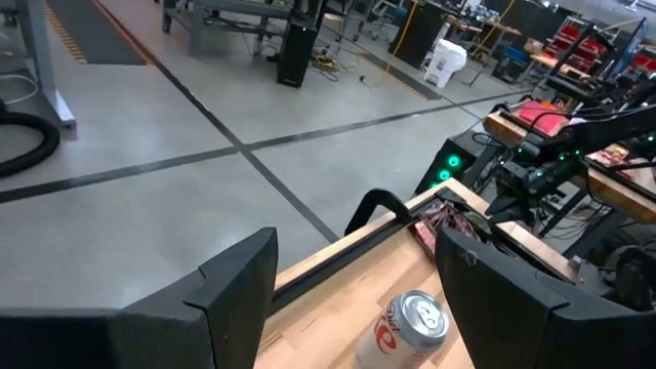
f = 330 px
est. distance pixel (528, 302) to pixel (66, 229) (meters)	1.72
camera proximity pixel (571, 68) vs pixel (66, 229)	pixel (66, 229)
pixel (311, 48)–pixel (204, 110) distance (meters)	1.30
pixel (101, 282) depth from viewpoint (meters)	1.24
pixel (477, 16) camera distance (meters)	5.14
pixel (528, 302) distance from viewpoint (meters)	0.07
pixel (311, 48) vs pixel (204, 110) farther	pixel (311, 48)
